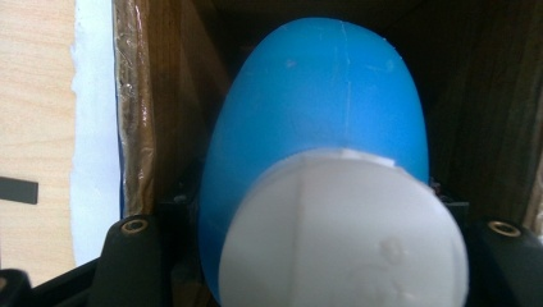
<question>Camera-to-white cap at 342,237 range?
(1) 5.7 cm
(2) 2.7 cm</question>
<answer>1</answer>
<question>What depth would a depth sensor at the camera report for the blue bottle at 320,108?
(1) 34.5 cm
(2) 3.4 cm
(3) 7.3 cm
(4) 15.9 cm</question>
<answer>3</answer>
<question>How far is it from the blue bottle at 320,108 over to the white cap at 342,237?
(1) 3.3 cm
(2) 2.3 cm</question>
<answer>1</answer>
